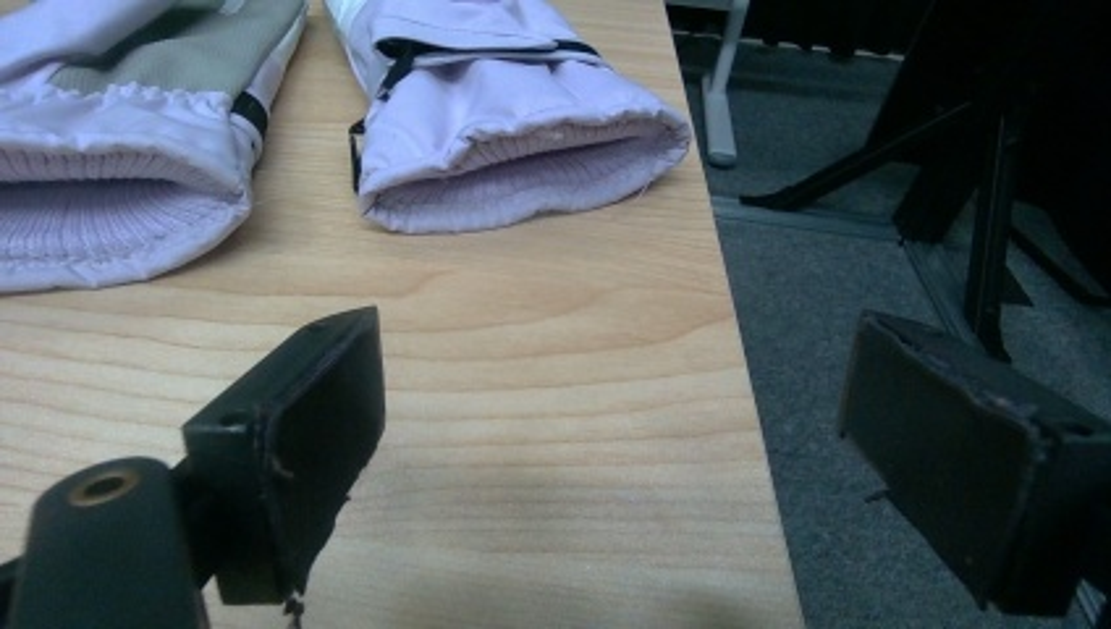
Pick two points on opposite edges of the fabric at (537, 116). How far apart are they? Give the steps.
Actual size ~ 10.7 cm
Edges: (368, 116), (679, 116)
Size in pixels = 679 - 368 = 311 px
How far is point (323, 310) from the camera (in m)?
0.164
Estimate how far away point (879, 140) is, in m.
1.150
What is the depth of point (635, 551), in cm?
12.1
